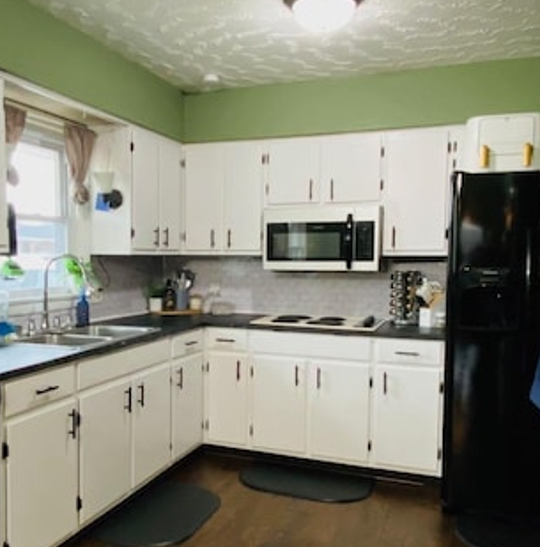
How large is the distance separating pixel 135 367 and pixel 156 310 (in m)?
1.30

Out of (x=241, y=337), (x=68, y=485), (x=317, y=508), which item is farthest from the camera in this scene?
(x=241, y=337)

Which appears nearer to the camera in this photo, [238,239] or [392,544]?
[392,544]

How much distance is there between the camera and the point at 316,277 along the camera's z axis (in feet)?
14.3

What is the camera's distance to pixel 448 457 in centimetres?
334

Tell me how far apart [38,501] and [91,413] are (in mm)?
468

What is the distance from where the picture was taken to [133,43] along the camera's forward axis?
3379mm

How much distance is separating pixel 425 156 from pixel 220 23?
5.15 feet

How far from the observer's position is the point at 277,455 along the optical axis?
3892mm

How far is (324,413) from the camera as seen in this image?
12.2ft

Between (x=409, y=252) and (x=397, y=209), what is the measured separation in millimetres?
283

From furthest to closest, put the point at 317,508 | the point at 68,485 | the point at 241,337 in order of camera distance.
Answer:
1. the point at 241,337
2. the point at 317,508
3. the point at 68,485

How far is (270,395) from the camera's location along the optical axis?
3.82 metres

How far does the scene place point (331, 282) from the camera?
170 inches

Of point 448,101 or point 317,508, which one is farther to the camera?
point 448,101

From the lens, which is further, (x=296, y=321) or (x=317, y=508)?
(x=296, y=321)

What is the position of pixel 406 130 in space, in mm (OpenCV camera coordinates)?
(838, -901, 3974)

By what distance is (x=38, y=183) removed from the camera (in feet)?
11.5

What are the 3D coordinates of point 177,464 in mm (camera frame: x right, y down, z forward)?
(-599, 1220, 3753)

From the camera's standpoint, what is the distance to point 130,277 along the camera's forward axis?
4298mm

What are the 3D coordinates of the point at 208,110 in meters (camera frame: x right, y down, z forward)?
(-0.47, -1.17, 4.37)

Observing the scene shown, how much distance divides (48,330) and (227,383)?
122cm

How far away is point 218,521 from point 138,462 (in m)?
0.52
